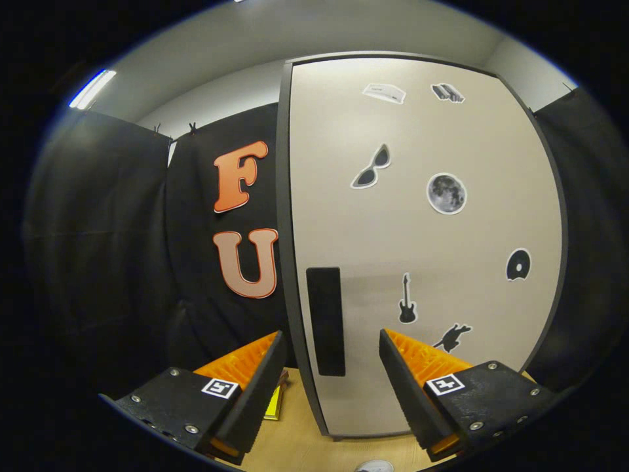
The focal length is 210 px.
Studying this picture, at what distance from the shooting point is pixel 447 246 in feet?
0.622

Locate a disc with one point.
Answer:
(518, 265)

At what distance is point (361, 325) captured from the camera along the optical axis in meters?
0.212

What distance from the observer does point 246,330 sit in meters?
0.910

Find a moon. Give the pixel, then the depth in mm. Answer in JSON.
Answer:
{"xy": [447, 193], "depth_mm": 189}

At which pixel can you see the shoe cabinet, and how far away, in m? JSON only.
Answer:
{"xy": [432, 249], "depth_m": 0.194}

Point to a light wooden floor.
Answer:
(301, 446)

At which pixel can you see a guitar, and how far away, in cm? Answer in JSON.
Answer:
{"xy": [405, 304], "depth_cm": 20.1}

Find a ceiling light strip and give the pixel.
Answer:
(92,88)

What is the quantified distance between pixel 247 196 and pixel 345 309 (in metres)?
0.779

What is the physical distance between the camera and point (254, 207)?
2.830 ft

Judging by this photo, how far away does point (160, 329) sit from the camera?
0.776 m

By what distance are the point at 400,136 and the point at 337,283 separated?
0.196m

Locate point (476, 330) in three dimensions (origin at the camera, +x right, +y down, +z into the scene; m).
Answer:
(0.190, 0.128, 0.178)

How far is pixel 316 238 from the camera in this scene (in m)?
0.222

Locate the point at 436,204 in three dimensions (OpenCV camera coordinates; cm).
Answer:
(12.3, -3.8, 19.2)

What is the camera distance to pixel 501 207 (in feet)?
0.562

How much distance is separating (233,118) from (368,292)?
1.138 m

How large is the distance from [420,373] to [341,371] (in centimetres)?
18.7

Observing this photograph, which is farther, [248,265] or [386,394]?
[248,265]

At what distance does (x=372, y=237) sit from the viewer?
0.683 feet

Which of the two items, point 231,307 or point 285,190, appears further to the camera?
point 231,307
